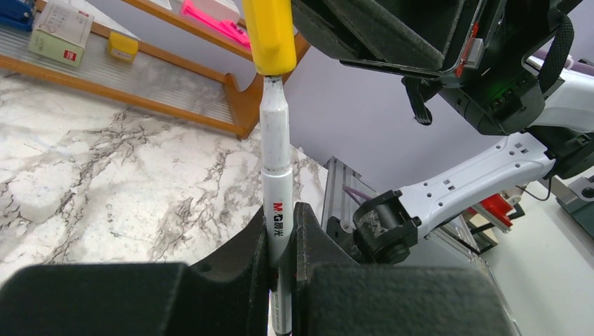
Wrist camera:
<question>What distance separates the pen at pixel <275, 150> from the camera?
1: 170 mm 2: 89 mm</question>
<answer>2</answer>
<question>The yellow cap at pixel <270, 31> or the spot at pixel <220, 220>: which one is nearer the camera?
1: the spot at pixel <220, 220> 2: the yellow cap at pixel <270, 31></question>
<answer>2</answer>
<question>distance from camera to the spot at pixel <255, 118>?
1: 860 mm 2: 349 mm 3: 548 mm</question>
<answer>3</answer>
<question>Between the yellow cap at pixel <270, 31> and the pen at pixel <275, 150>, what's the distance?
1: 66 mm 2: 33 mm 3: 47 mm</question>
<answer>2</answer>
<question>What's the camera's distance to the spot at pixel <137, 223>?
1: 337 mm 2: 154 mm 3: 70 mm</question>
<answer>1</answer>
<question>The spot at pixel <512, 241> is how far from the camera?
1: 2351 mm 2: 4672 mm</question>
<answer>1</answer>
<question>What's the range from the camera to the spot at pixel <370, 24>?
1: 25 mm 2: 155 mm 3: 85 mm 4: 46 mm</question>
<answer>3</answer>
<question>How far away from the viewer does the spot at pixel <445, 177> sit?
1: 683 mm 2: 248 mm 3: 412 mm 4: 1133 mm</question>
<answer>3</answer>
